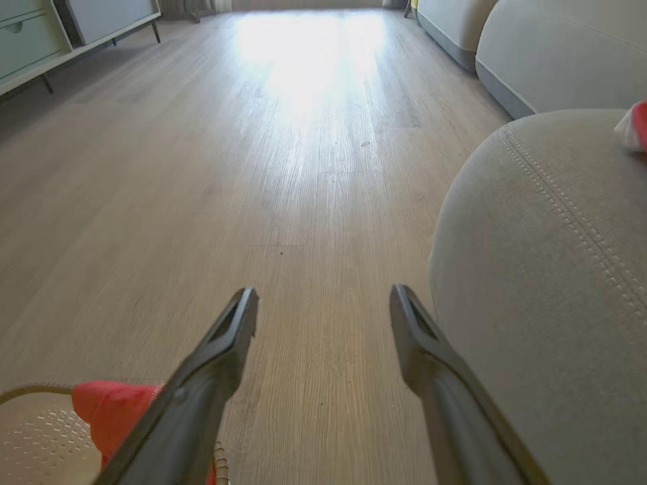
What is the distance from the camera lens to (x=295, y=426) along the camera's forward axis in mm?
452

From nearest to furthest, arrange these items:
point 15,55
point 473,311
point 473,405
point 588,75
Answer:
point 473,405
point 473,311
point 588,75
point 15,55

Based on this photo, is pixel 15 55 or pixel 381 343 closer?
pixel 381 343

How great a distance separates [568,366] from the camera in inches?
8.47

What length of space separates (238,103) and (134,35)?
1.75 m

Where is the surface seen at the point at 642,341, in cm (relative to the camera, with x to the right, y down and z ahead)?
(17.2, 5.3, 17.5)

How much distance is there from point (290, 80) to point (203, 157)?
2.405 ft

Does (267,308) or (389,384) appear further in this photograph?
(267,308)

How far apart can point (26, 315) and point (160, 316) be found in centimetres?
26.3

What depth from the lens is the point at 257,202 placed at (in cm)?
83.2

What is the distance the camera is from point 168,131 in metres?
1.16

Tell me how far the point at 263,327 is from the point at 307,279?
0.416 ft

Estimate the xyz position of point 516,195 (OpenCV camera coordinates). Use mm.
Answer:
(170, -41, 294)

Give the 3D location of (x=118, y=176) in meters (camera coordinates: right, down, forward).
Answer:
(-0.591, -0.191, 0.948)

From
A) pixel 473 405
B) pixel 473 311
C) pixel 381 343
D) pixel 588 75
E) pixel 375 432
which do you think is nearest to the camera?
pixel 473 405

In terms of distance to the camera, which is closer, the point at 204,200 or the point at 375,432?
the point at 375,432

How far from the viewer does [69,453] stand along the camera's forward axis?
367 mm

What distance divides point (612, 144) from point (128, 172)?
107.3 cm

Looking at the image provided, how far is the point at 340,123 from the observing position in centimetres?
115.8

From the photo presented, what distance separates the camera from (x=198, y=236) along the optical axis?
74.8 centimetres

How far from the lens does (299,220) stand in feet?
2.54

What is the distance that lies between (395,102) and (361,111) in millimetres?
152

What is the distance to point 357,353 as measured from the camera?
0.53m
